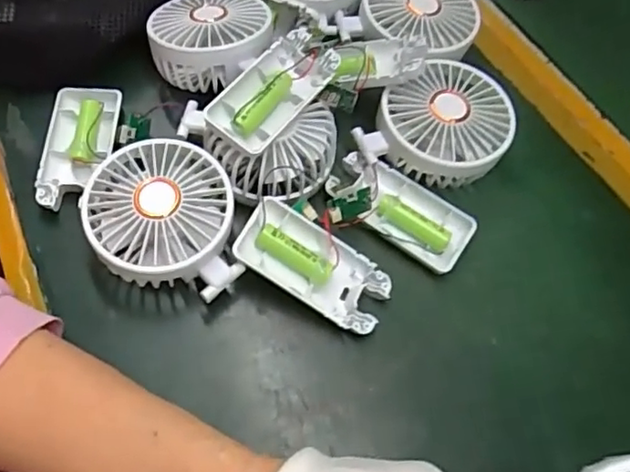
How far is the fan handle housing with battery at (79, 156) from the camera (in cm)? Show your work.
Opposite edges: (86, 88), (55, 212)
Real size ≈ 8.8 cm
Apparent size = √((86 − 55)² + (212 − 88)²) = 128 px
Focal length ≈ 600 px
Depth = focal length × real size / apparent size = 600 × 8.8 / 128 = 41.2 cm
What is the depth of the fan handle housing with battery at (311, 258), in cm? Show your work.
Opposite edges: (240, 232), (378, 321)
Real size ≈ 9.9 cm
Apparent size = √((378 − 240)² + (321 − 232)²) = 164 px
Depth = focal length × real size / apparent size = 600 × 9.9 / 164 = 36.2 cm
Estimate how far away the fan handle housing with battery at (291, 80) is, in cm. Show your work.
Opposite edges: (332, 47), (234, 147)
Real size ≈ 9.0 cm
Apparent size = √((332 − 234)² + (147 − 47)²) = 140 px
Depth = focal length × real size / apparent size = 600 × 9.0 / 140 = 38.6 cm
